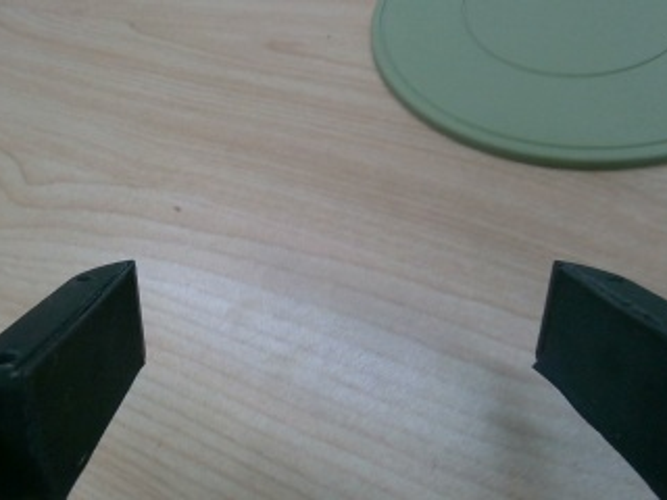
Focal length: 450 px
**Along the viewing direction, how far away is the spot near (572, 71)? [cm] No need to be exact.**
17

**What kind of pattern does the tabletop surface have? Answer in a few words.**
Light wood grain

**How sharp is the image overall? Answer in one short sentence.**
The image is slightly soft and blurry.

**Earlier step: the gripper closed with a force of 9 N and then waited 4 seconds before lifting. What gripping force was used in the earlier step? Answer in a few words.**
9 N

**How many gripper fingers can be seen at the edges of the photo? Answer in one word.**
Two

